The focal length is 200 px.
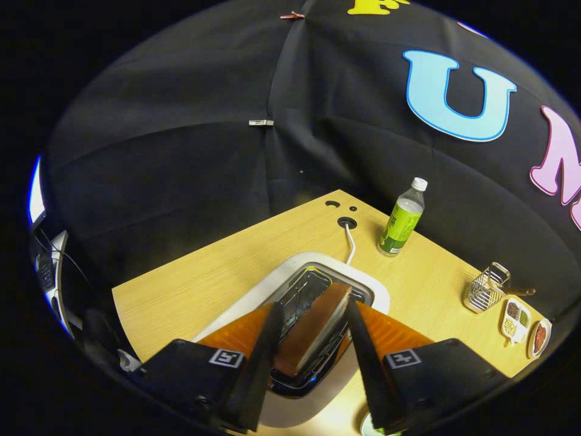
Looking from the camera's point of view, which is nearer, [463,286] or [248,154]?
[463,286]

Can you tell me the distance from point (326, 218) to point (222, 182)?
0.424m

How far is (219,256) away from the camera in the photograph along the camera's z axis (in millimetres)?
400

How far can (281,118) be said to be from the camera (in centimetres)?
71.2

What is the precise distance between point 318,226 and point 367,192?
28.0cm

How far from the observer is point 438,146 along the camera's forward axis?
1.335ft

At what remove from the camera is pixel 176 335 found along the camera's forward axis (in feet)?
0.766

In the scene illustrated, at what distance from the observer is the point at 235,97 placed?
0.562 m

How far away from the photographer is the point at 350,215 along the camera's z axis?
57.3 centimetres

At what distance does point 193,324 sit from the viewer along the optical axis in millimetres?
260

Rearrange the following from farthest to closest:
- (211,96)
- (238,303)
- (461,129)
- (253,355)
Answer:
(211,96) > (461,129) > (238,303) > (253,355)

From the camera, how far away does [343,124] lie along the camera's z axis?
0.609 m

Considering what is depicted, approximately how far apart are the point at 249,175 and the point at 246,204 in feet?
0.454

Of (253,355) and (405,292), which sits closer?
(253,355)

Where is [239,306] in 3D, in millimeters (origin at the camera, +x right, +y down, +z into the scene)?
(-46, 86, 152)

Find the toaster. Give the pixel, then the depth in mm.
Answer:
(316, 284), 177 mm

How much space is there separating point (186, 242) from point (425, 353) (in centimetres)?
81.3

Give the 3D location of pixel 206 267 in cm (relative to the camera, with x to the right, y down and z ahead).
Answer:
(-17.7, 11.3, 37.1)
